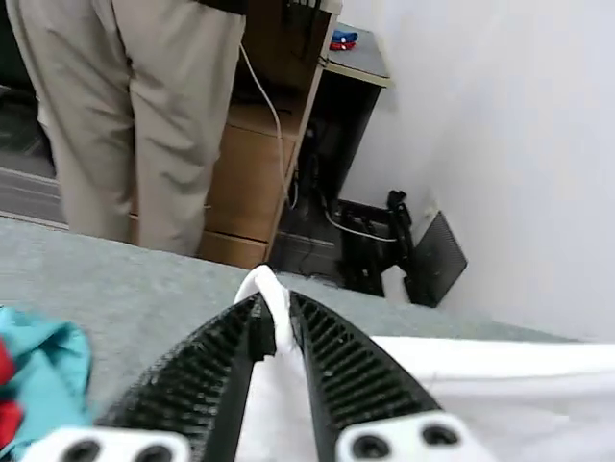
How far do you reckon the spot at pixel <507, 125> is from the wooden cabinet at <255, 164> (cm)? Approximately 53.5 centimetres.
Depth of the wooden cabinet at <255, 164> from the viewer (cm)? I'd say 95.9 centimetres.
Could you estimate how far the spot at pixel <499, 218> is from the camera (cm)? 91.3 centimetres.
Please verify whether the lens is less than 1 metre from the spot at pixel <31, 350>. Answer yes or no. Yes
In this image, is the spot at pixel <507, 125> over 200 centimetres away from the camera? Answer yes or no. No
